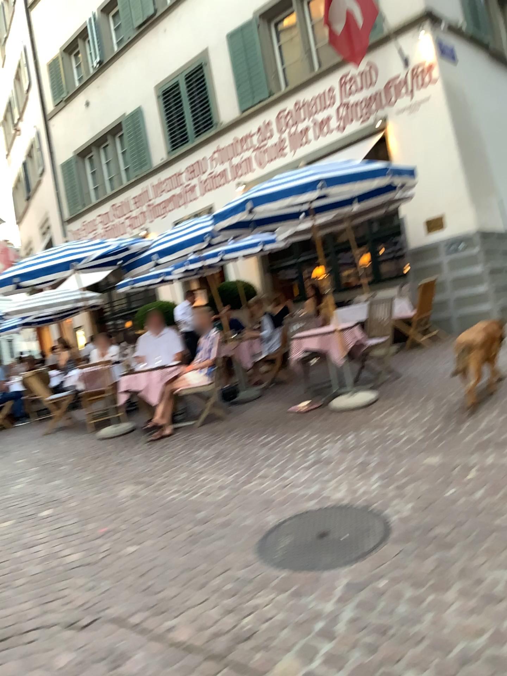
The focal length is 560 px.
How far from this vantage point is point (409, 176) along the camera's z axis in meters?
4.69

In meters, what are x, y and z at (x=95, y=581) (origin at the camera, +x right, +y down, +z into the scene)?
(-0.86, 1.36, 3.06)

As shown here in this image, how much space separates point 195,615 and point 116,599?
0.54 m

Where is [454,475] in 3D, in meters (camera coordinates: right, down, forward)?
(1.19, 0.86, 3.33)

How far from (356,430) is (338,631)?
263 cm

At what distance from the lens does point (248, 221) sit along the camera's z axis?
15.4 ft

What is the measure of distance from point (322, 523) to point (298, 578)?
55 centimetres

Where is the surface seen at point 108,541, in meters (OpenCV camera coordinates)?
(-0.91, 1.33, 3.56)

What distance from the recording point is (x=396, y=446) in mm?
4094

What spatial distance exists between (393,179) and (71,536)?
11.8 feet

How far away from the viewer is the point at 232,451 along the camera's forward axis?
192 inches

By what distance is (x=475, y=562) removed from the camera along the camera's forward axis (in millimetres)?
2389

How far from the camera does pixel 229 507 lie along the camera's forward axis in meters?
3.65

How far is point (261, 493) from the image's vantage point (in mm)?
3762

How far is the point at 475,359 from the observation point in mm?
4312

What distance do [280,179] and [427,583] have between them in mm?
3438

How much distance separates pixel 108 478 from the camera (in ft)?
16.1

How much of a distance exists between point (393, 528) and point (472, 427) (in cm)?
148
